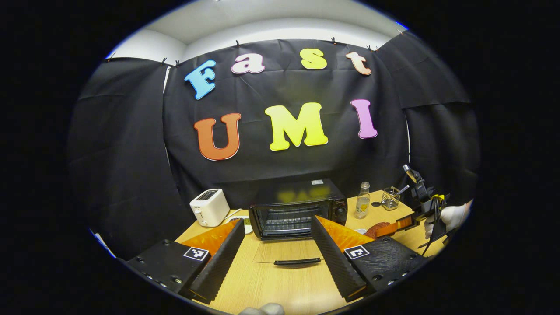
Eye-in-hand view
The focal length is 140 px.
Q: How far back from the lens is the point at (168, 183), in millimetres? Answer in JSON.
A: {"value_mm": 655}
Q: Quick one: the point at (302, 130) or the point at (373, 215), which is farther out from the camera? Answer in JSON.
A: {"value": "point at (302, 130)"}
Q: I want to know how far the white toaster at (210, 206) is from the point at (388, 162). Measure in millimetres. Answer in JSON.
A: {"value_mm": 1074}
Q: What's farther from the viewpoint: the point at (388, 162) or the white toaster at (210, 206)? Answer in JSON.
A: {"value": "point at (388, 162)"}
